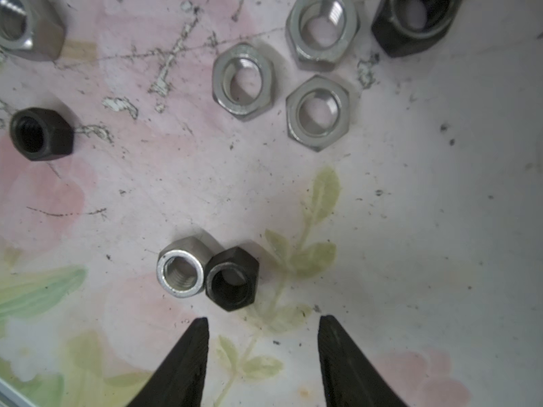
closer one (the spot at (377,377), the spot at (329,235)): the spot at (377,377)
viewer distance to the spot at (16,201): 0.116 metres
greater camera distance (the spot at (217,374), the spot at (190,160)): the spot at (217,374)
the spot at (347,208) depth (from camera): 0.105 metres
